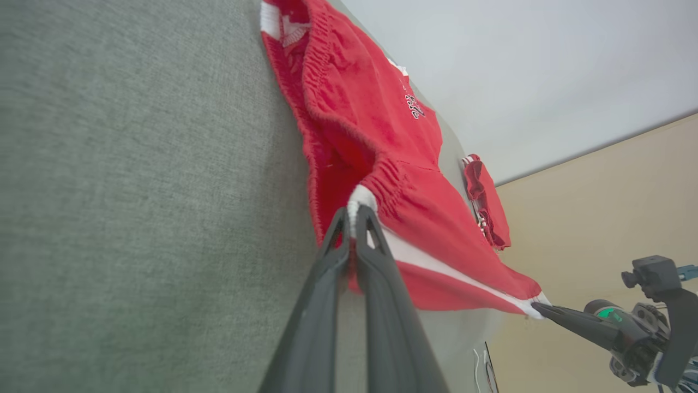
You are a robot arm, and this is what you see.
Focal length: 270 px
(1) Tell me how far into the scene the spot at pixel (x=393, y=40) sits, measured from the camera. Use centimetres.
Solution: Approx. 62.3 centimetres
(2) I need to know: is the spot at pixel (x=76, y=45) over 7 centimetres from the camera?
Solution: Yes
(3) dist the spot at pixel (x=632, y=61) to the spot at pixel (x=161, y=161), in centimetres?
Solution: Approx. 122.5 centimetres
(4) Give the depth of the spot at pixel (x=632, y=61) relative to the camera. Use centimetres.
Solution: Approx. 75.4 centimetres
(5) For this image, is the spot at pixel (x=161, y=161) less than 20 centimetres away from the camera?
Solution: Yes
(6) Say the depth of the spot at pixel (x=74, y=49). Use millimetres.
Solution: Approx. 95 millimetres
